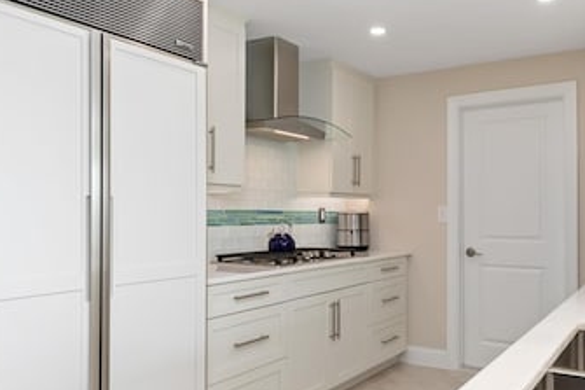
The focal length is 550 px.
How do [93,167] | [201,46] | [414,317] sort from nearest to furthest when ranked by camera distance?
[93,167]
[201,46]
[414,317]

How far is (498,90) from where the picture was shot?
3.93 metres

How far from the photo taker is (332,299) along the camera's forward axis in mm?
3462

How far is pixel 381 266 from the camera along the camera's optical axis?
3.96 m

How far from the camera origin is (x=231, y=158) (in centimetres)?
319

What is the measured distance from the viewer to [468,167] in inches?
163

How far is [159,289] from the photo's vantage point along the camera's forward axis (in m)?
2.27

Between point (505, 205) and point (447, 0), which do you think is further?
point (505, 205)

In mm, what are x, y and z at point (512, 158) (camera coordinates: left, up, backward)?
(-1645, 273, -3946)

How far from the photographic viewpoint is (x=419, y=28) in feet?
10.9

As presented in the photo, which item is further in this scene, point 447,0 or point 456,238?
point 456,238

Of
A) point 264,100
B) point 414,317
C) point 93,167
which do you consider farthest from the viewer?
point 414,317

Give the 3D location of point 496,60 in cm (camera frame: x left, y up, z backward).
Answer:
(-150, 98, -391)

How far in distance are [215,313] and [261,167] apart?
57.5 inches

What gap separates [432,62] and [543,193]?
1262 mm

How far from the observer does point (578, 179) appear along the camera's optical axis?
142 inches

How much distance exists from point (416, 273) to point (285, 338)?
1.59 metres

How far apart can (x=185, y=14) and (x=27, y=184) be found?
101 cm

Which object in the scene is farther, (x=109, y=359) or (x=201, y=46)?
(x=201, y=46)

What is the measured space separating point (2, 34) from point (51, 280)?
780mm

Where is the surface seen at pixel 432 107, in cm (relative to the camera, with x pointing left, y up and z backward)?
(-111, 69, -426)

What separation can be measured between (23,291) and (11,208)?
26cm

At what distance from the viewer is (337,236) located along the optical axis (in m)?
4.51
